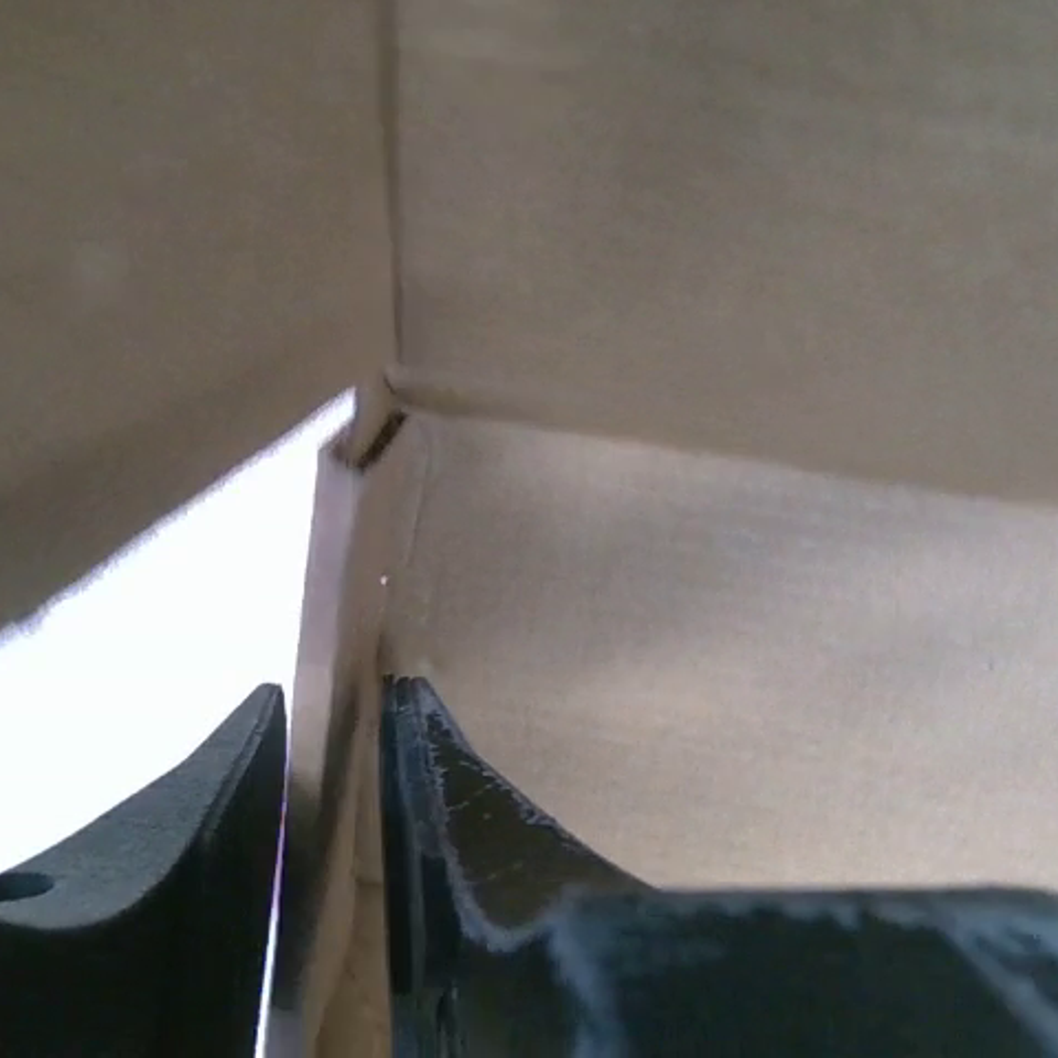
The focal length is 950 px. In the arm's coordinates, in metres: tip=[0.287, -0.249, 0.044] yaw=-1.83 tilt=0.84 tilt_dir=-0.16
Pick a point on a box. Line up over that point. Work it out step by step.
Box: pixel (799, 287)
Spot straight below the gripper: (367, 668)
Gap right in the picture ≈ 0.076 m
Gap up in the picture ≈ 0.069 m
Picture right, in the arm's axes = (cos(yaw), sin(yaw)) = (cos(-1.83), sin(-1.83)) = (-0.256, -0.967)
Picture up, in the arm's axes = (-sin(yaw), cos(yaw)) = (0.967, -0.256)
Move = gap right * picture right + gap up * picture up = 0.076 * (-0.256, -0.967) + 0.069 * (0.967, -0.256) = (0.047, -0.091) m
New position = tip + move = (0.287, -0.249) + (0.047, -0.091) = (0.334, -0.340) m
Length of the move = sqrt(0.047^2 + (-0.091)^2) = 0.102 m
Lined up already (within 0.02 m)? 0.102 >= 0.02, so no
